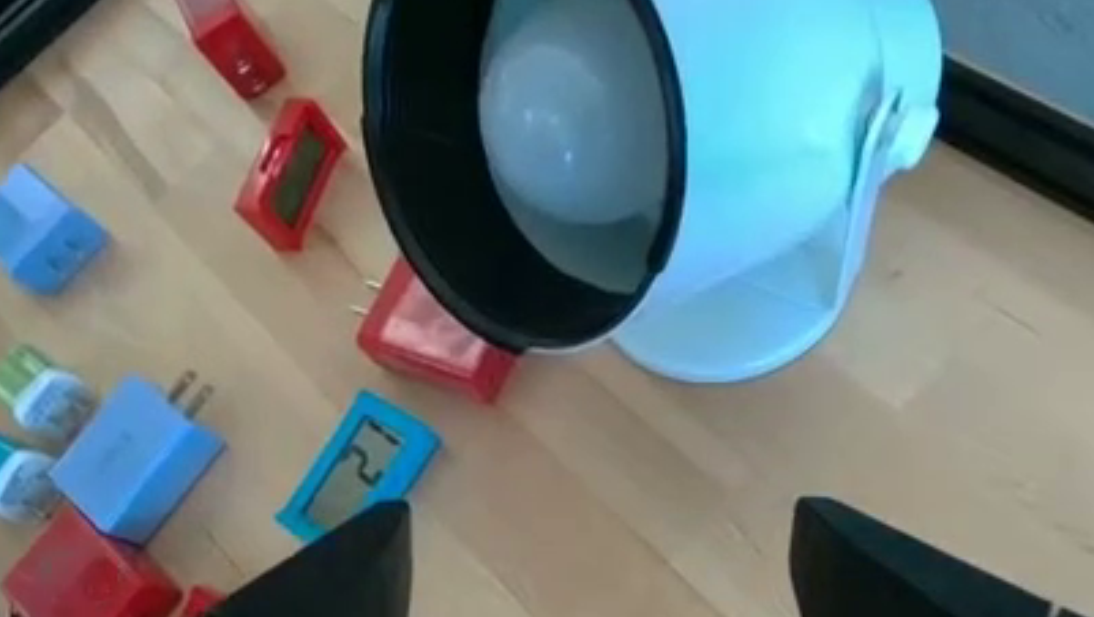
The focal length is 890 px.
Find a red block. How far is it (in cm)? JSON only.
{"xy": [91, 593], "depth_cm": 34.5}
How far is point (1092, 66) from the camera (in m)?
1.256
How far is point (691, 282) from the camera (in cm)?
21.7
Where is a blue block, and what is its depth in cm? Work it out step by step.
Pixel: (36, 233)
Edges: (3, 264), (66, 200)
Size in pixels = √((66 - 3)² + (264 - 200)²) = 90 px
Physical size ≈ 4.3 cm
Depth = focal length · physical size / size in pixels = 890 · 4.3 / 90 = 42.5 cm
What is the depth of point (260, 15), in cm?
48.6
